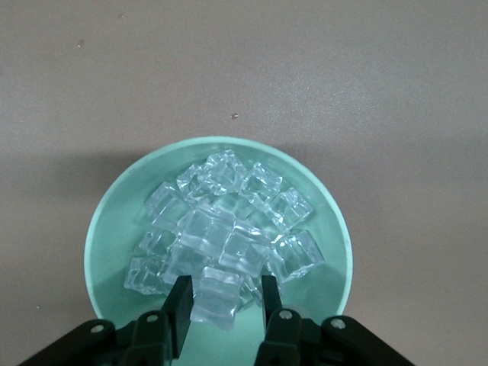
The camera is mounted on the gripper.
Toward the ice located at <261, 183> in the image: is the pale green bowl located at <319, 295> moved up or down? up
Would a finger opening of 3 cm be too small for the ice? no
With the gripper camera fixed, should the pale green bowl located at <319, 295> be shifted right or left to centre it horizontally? left
